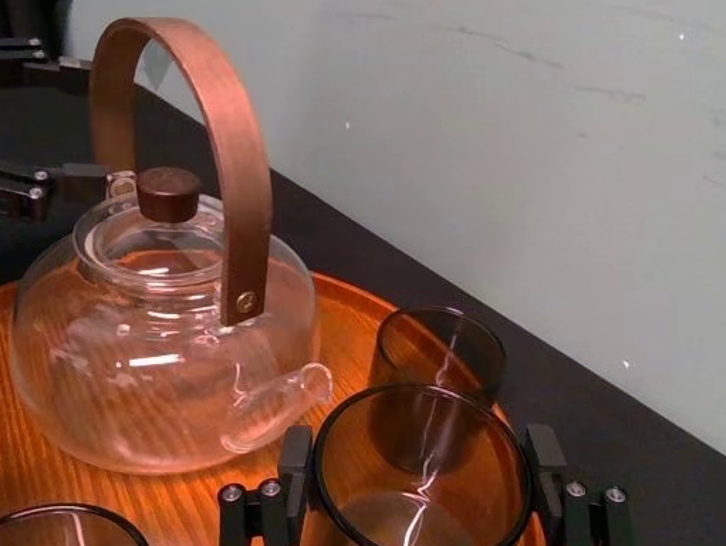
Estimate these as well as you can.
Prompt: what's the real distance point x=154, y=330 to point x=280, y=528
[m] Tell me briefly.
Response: Straight-line distance, point x=154, y=330 to point x=280, y=528: 0.115 metres.

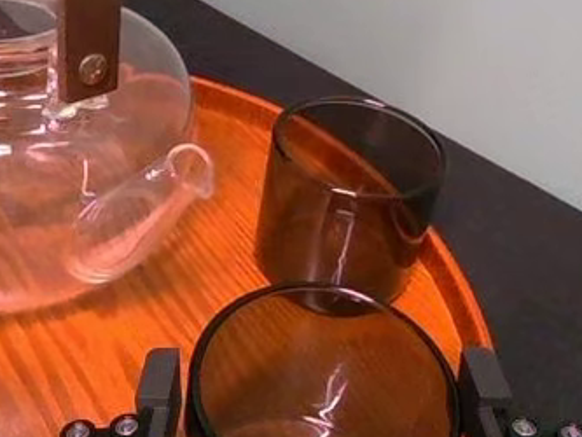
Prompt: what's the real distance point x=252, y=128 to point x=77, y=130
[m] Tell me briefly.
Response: Straight-line distance, point x=252, y=128 to point x=77, y=130: 0.155 metres.

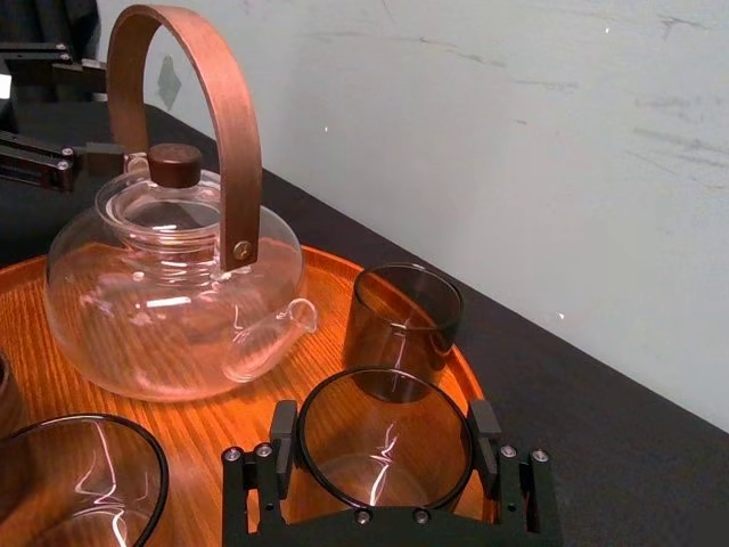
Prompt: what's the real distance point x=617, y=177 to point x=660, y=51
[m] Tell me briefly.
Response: Straight-line distance, point x=617, y=177 to point x=660, y=51: 0.077 metres.

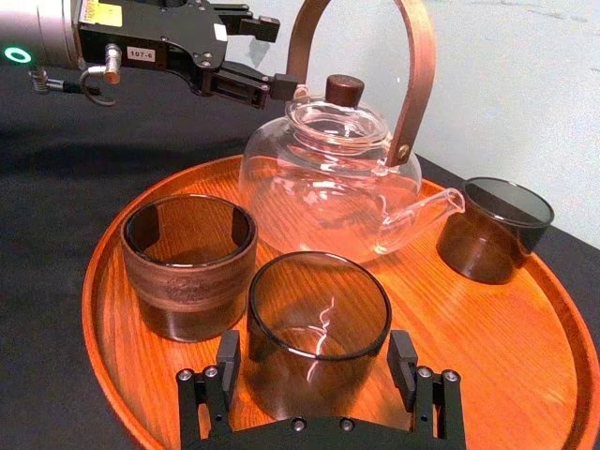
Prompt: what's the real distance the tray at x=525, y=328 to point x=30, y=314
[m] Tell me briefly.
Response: Straight-line distance, the tray at x=525, y=328 to point x=30, y=314: 0.315 metres.

